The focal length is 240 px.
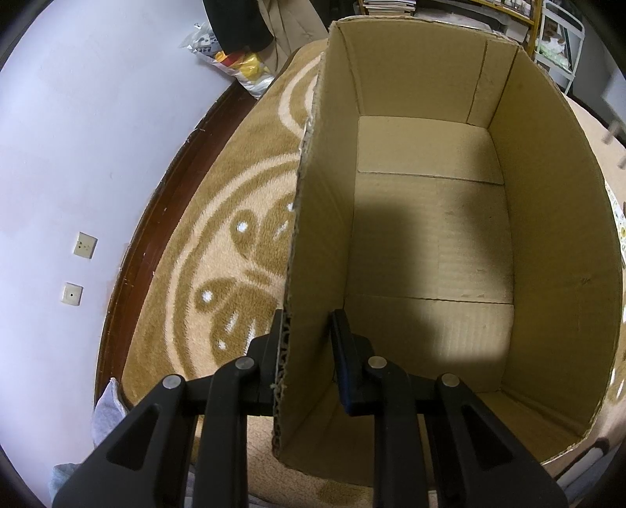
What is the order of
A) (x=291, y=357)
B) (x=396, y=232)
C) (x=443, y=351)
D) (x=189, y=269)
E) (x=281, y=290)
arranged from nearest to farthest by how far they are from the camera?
(x=291, y=357) < (x=443, y=351) < (x=396, y=232) < (x=281, y=290) < (x=189, y=269)

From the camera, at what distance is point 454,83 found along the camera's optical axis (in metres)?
0.133

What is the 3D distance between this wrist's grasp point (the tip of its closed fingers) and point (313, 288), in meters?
0.045

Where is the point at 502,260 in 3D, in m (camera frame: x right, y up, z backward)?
(0.147, -0.004, -0.141)

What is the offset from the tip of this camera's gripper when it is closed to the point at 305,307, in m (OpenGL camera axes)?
(-0.001, 0.016, 0.046)

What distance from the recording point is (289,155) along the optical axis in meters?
0.237

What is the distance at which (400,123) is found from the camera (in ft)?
0.621

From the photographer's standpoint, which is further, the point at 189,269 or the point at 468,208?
the point at 189,269

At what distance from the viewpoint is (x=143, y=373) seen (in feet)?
0.718

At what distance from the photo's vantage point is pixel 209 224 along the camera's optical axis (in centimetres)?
24.3

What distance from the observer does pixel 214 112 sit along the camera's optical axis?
89.0 centimetres

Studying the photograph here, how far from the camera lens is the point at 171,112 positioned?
71.7 cm

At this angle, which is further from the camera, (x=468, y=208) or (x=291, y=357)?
(x=468, y=208)

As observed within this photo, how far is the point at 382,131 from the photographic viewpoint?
7.56 inches

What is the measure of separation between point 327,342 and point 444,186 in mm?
149

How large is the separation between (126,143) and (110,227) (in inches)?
12.68

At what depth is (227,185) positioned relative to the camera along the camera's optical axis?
25.2cm

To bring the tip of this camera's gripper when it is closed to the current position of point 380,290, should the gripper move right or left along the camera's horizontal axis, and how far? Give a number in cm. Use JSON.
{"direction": "right", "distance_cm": 5.0}

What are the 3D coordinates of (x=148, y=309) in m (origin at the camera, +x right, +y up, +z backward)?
(-0.196, -0.066, -0.241)

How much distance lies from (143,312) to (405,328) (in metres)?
0.290

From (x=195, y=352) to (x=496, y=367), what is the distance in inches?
10.45

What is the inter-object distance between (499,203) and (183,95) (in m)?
1.063

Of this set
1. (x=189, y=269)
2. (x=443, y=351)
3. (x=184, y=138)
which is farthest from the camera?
(x=184, y=138)

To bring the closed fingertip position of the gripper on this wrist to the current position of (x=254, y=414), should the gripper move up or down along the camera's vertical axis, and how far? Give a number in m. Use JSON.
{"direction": "down", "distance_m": 0.017}

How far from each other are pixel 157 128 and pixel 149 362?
34.60 inches

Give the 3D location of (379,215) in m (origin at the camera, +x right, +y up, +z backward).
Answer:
(0.052, 0.030, -0.176)
